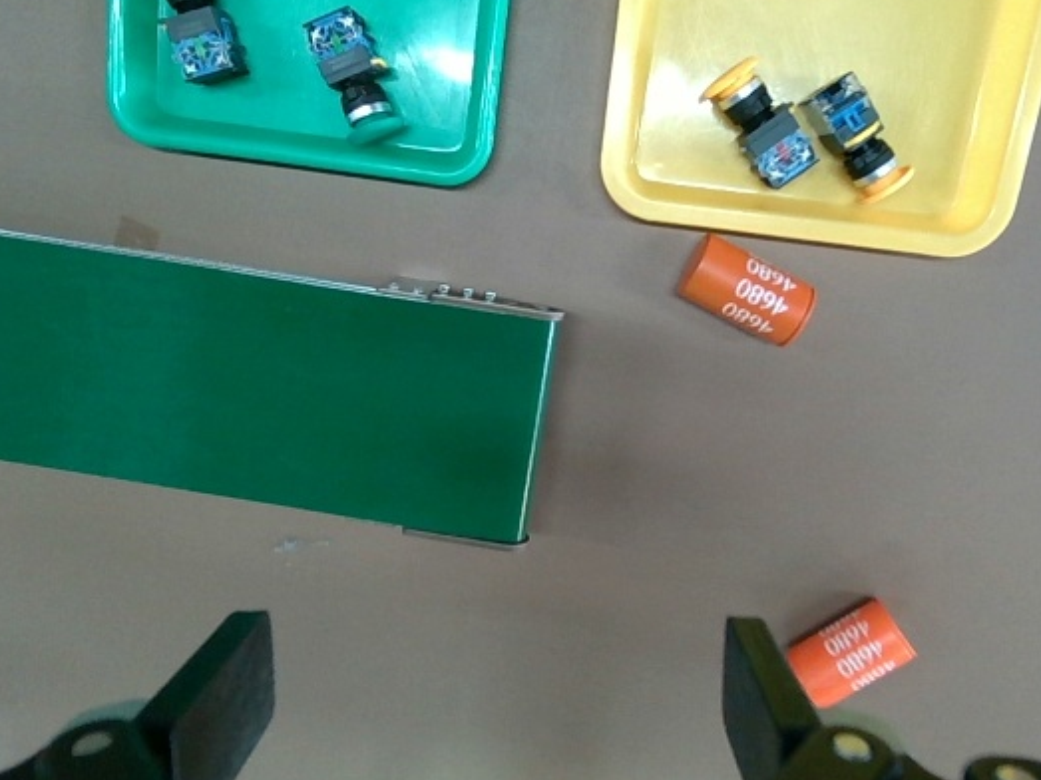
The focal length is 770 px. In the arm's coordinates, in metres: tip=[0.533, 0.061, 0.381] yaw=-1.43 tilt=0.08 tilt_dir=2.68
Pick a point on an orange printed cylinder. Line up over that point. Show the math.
Orange printed cylinder: pixel (757, 297)
Going straight down, the gripper lands at: (561, 339)
Offset right in the image ~ 0.129 m
Offset up in the image ~ 0.032 m
Image right, in the arm's axes = (cos(yaw), sin(yaw)) = (cos(-1.43), sin(-1.43)) = (0.140, -0.990)
Image up, in the arm's axes = (-sin(yaw), cos(yaw)) = (0.990, 0.140)
Move = offset right * image right + offset up * image up = 0.129 * (0.140, -0.990) + 0.032 * (0.990, 0.140) = (0.050, -0.123) m
Goal = tip + move = (0.533, 0.061) + (0.050, -0.123) = (0.583, -0.062) m
Distance to move = sqrt(0.050**2 + (-0.123)**2) = 0.133 m
Already lined up (within 0.02 m)? 0.133 >= 0.02, so no
